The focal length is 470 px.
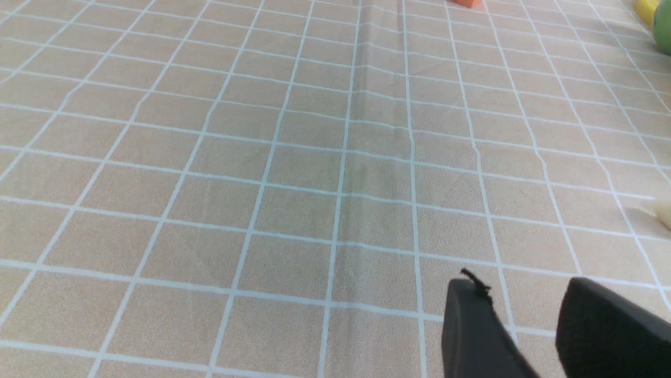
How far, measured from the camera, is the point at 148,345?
21.4cm

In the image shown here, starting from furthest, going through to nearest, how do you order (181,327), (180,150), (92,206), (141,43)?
1. (141,43)
2. (180,150)
3. (92,206)
4. (181,327)

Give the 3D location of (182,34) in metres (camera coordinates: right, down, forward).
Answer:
(-0.137, -0.141, 0.417)

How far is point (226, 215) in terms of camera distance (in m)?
0.276

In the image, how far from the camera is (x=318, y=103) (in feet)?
1.228

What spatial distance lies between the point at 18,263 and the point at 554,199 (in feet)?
1.071

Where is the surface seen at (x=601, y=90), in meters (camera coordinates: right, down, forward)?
(0.255, -0.102, 0.462)

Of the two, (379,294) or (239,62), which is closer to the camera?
(379,294)

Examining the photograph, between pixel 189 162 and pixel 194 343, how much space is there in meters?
0.127

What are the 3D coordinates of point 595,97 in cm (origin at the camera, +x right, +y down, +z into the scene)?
(24.2, -9.2, 45.0)

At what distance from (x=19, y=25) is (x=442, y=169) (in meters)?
0.359

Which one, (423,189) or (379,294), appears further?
(423,189)

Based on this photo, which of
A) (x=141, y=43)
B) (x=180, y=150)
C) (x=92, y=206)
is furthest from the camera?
(x=141, y=43)

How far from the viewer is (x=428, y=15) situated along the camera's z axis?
53.0cm

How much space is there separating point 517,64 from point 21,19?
1.475 ft

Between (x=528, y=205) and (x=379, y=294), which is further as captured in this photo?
(x=528, y=205)

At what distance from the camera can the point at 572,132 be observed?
1.317 ft

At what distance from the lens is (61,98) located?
32.8cm

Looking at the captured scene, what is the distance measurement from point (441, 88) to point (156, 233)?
0.274 metres

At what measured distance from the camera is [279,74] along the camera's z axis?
15.58 inches

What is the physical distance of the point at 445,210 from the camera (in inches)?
12.13

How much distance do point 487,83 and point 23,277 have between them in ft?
1.263

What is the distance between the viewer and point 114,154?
11.71 inches
